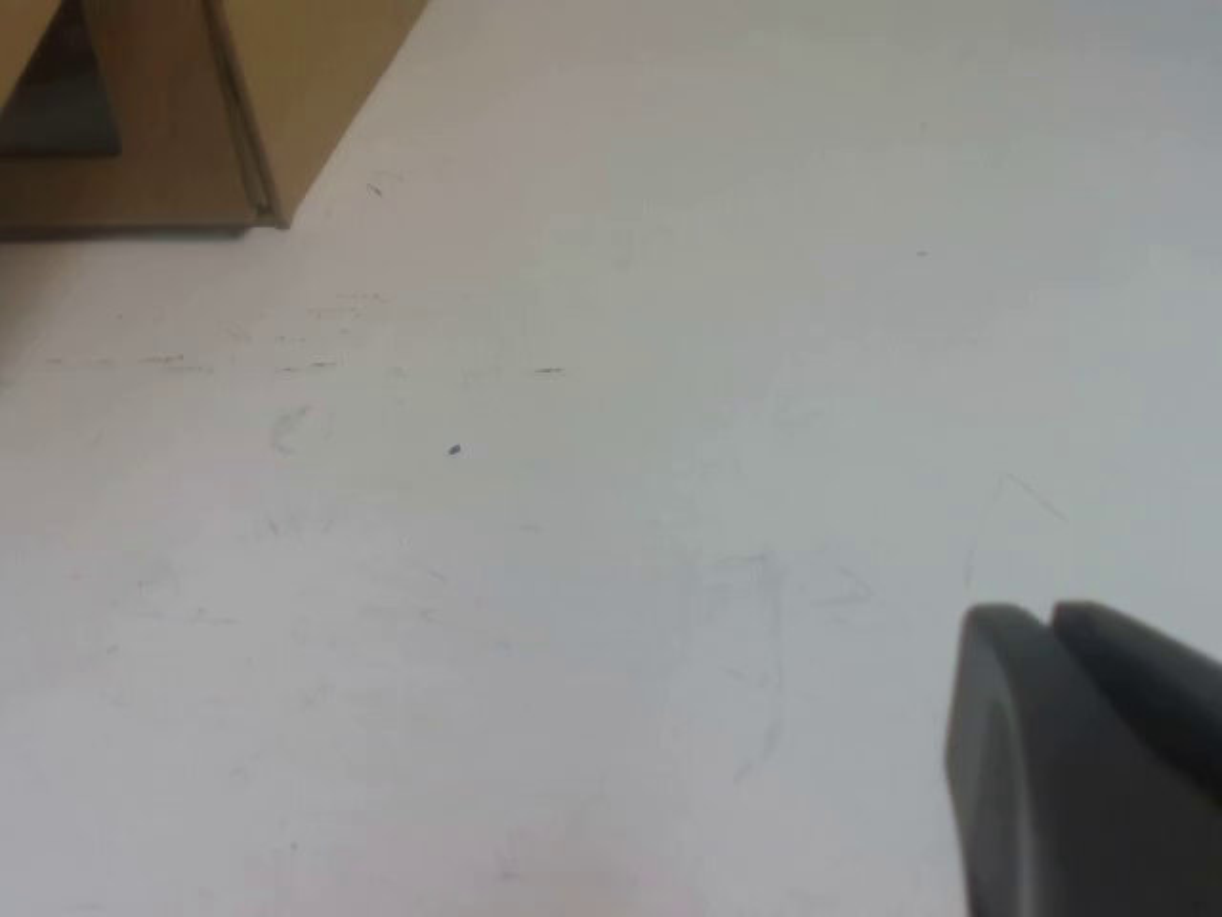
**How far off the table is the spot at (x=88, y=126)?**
1.9 in

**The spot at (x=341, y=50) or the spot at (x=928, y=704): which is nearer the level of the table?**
The spot at (x=928, y=704)

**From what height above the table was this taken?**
8.8 in

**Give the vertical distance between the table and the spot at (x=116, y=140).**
1.7 in

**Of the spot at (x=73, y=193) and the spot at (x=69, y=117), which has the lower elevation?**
The spot at (x=73, y=193)

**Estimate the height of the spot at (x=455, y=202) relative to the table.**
0.0 in

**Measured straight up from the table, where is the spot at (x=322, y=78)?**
1.3 in

